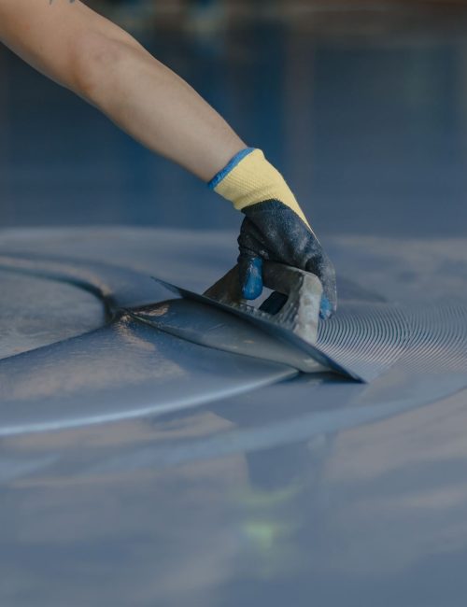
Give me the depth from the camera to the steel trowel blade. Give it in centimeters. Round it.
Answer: 197 cm
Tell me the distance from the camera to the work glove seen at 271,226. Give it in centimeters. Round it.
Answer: 207 cm
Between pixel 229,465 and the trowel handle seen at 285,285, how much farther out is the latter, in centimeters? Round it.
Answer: 33 cm
